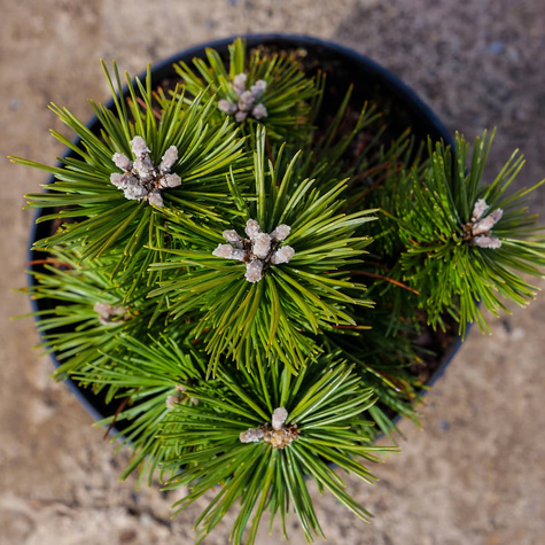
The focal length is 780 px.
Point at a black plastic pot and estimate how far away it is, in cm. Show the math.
Pixel: (335, 90)
Opposite edges: (36, 310), (380, 65)
Size in pixels = √((380 − 36)² + (310 − 65)²) = 422 px
True size ≈ 21.2 cm
Depth = focal length × true size / size in pixels = 780 × 21.2 / 422 = 39.2 cm
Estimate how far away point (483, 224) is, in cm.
27.5
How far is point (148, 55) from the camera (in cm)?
47.6
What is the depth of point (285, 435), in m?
0.27
